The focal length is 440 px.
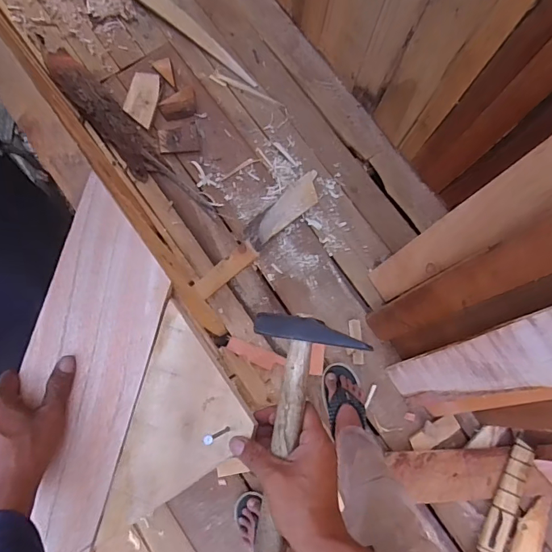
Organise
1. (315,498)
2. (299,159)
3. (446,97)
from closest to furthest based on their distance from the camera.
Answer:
(315,498)
(446,97)
(299,159)

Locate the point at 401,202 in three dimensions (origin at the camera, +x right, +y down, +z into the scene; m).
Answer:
(0.380, -0.223, 1.342)

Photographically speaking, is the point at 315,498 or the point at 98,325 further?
the point at 98,325

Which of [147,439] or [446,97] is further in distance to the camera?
[446,97]

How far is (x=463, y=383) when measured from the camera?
920mm

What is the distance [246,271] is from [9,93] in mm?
782

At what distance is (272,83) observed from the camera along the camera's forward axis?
4.520 ft

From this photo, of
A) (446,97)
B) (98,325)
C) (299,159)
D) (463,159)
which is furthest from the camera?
(299,159)

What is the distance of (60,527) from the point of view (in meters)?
0.421

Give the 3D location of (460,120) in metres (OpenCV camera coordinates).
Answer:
(0.445, -0.375, 1.068)

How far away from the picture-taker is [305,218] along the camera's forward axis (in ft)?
4.210

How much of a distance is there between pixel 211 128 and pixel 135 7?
491mm

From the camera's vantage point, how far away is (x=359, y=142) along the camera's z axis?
4.405ft

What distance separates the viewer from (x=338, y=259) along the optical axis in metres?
1.265

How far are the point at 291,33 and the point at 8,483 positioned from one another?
1450 millimetres

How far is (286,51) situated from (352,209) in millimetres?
560

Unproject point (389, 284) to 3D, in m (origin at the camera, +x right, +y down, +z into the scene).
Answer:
(0.303, 0.023, 1.176)

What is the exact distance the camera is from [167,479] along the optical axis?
0.424 m

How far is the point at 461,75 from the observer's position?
975mm

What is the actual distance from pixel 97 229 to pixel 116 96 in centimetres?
104.5

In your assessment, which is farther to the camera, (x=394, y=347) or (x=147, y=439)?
(x=394, y=347)

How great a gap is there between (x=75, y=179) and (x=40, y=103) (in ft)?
0.332

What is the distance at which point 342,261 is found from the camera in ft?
4.147
